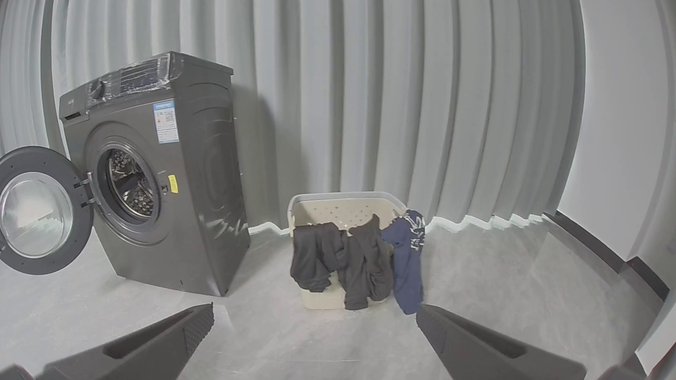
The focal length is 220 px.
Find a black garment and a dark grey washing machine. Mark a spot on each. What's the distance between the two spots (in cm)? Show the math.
Black garment: at (367, 276), depth: about 58.7 cm
Dark grey washing machine: at (151, 140), depth: about 51.9 cm
Difference in the image plane: about 71.4 cm
Depth difference = 58.7 - 51.9 = 6.8 cm
Distance = sqrt(difference in the image plane^2 + depth difference^2) = sqrt(71.4^2 + 6.8^2) = 71.7 cm
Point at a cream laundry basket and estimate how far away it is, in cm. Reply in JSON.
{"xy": [347, 209], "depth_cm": 82.8}
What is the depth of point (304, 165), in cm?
111.0
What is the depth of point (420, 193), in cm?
110.8
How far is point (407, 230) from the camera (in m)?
0.566
